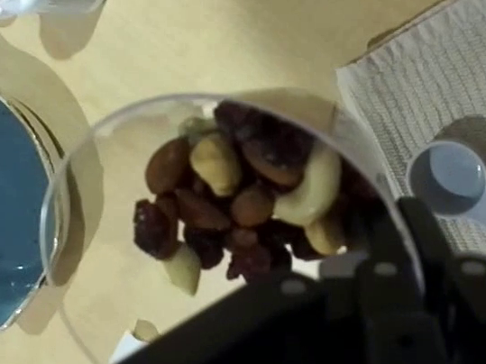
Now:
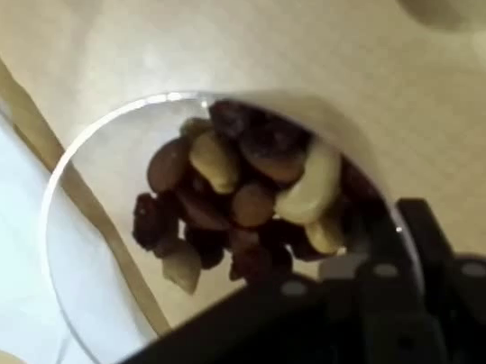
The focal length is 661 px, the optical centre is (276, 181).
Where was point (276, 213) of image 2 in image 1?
moved
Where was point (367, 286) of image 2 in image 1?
on the gripper
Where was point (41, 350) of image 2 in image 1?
out of view
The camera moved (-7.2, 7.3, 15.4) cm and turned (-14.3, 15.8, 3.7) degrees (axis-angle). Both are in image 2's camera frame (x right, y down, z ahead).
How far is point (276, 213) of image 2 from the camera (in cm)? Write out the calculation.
In image 1: it moved, so can't triangulate
Estimated depth ~ 17.3 cm
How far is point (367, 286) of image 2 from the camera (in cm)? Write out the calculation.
In image 1: it moves with the camera, so can't triangulate
Estimated depth ~ 12.2 cm
